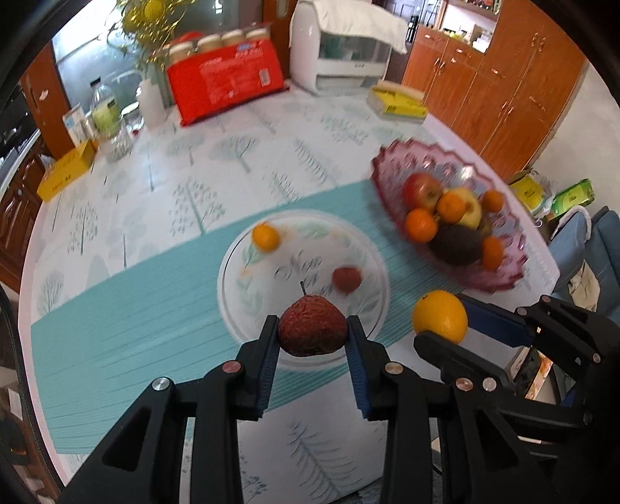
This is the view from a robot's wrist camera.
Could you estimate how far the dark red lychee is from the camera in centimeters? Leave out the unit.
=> 10.2
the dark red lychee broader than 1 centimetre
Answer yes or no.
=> Yes.
